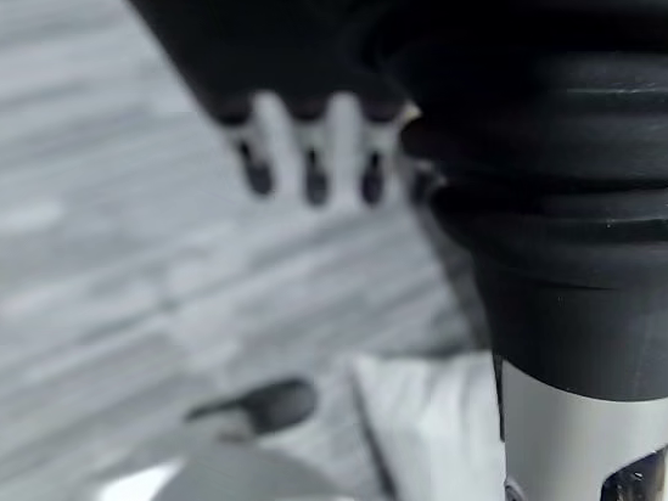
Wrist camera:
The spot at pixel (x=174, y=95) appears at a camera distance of 62.5 centimeters.
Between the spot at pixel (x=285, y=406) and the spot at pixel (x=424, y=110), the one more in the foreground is the spot at pixel (x=424, y=110).
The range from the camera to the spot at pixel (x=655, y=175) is 5.7 centimeters.
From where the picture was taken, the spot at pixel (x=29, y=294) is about 53.9 centimeters away.
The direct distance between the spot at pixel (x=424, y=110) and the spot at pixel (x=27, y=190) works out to 65.9 centimeters.
